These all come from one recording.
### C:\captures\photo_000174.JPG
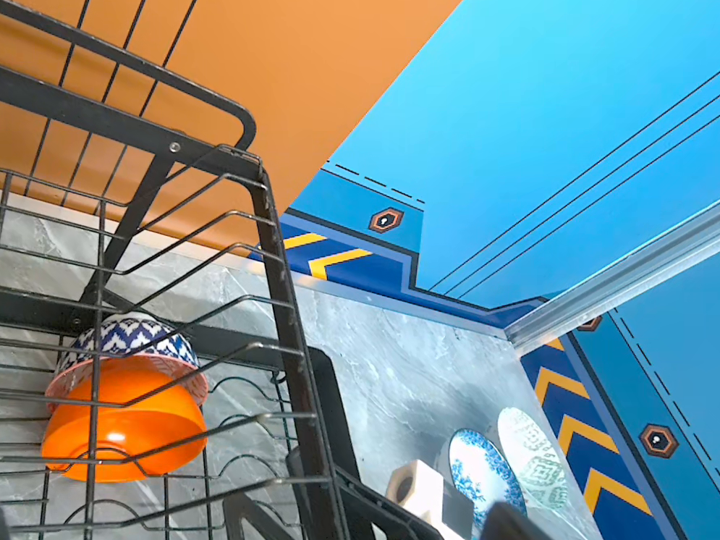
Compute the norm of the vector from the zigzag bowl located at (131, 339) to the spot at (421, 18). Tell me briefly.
34.9 cm
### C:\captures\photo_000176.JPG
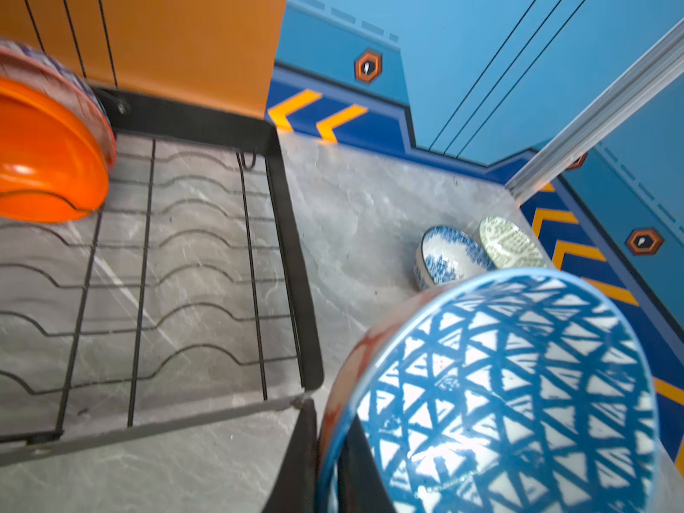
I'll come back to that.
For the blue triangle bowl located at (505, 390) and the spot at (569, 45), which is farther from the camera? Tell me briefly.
The spot at (569, 45) is further away.
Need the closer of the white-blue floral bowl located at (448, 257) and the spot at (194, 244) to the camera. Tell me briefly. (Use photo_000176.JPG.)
The spot at (194, 244), it seems.
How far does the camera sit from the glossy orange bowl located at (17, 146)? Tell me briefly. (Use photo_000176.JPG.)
Roughly 20.4 cm from the viewpoint.
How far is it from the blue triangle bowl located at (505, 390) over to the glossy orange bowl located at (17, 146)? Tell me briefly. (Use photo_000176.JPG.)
35.0 cm or so.
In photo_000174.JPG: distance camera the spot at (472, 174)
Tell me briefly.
That's 62.9 cm.
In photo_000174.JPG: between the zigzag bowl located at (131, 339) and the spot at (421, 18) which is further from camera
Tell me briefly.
The spot at (421, 18) lies farther out.
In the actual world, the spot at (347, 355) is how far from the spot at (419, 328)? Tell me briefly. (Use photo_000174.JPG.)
Best guess: 17.9 cm.
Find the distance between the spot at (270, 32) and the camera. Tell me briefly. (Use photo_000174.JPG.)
Roughly 40.0 cm.
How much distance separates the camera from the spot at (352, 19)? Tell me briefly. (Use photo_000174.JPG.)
Somewhere near 41.7 cm.
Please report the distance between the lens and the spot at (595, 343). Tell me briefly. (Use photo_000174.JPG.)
Looks like 93.8 cm.
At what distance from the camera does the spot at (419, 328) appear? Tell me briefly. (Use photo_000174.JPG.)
The spot at (419, 328) sits about 77.8 cm away.
